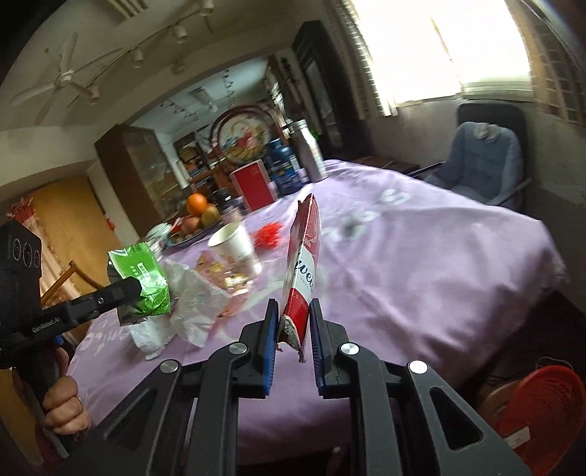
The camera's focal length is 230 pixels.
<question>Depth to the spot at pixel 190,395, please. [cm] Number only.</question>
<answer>6</answer>
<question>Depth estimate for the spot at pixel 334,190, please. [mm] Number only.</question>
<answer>578</answer>
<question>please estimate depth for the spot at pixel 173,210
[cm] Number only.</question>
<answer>281</answer>
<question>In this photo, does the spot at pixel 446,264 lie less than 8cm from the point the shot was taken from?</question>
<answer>no</answer>
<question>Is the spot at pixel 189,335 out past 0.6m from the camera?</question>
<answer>no</answer>
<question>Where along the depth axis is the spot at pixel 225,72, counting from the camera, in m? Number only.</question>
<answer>2.66</answer>
